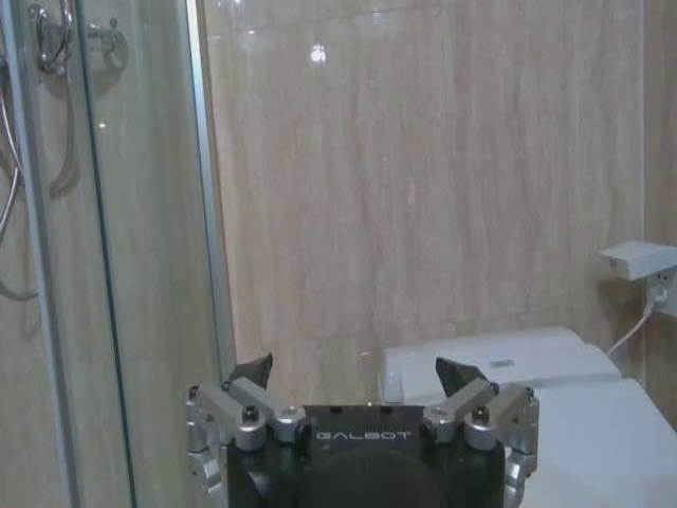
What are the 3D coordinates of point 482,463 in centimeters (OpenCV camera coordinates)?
(5.4, 5.8, 13.0)

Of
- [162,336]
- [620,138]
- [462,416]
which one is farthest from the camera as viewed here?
[620,138]

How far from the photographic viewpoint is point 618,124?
0.845 meters

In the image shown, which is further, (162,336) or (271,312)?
(271,312)

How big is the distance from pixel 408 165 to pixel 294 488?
795 millimetres

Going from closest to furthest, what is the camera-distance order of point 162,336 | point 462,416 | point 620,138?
1. point 462,416
2. point 162,336
3. point 620,138

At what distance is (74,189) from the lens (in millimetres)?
476

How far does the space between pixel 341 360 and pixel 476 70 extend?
0.638 metres

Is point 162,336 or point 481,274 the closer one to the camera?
point 162,336

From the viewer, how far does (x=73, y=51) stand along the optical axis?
482 mm

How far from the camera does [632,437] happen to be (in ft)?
1.618

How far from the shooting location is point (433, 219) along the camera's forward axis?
863 millimetres

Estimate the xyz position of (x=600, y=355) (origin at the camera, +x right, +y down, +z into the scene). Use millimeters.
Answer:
(482, 134, 632)

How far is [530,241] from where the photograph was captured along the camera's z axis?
34.11 inches

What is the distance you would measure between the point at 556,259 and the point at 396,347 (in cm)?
44.7

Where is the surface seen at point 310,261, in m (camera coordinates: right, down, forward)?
(-0.078, 0.005, 0.876)

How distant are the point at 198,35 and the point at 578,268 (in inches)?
40.90

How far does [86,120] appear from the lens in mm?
501

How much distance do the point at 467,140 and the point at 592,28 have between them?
363mm

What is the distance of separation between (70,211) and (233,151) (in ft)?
1.472

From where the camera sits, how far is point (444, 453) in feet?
0.431

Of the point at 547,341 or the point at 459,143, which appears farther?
the point at 459,143

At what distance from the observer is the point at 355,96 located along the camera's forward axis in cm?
85.4
